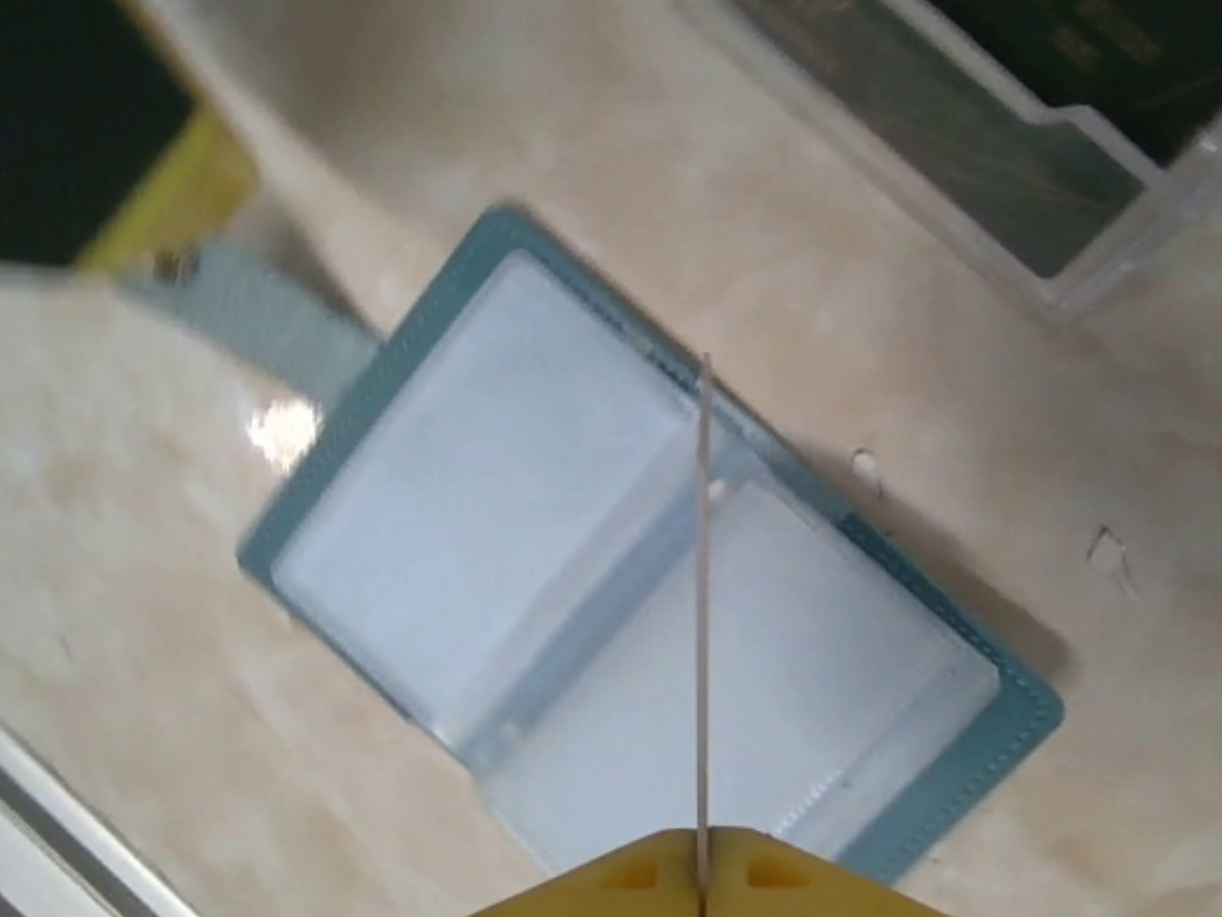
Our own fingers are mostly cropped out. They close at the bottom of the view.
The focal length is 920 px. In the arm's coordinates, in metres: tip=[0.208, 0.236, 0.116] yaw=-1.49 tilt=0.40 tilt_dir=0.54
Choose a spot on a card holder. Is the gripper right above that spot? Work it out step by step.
Card holder: at (467, 521)
Going straight down, the gripper lands at: (783, 668)
Offset right in the picture ≈ -0.070 m
Offset up in the picture ≈ 0.028 m
Picture right, in the arm's axes = (cos(yaw), sin(yaw)) = (cos(-1.49), sin(-1.49)) = (0.081, -0.997)
Picture up, in the arm's axes = (-sin(yaw), cos(yaw)) = (0.997, 0.081)
Move = offset right × picture right + offset up × picture up = -0.070 × (0.081, -0.997) + 0.028 × (0.997, 0.081) = (0.022, 0.072) m
Goal = tip + move = (0.208, 0.236) + (0.022, 0.072) = (0.230, 0.308) m
Distance to move = √(0.022² + 0.072²) = 0.075 m
Lined up (within 0.02 m)? 0.075 ≥ 0.02, so no
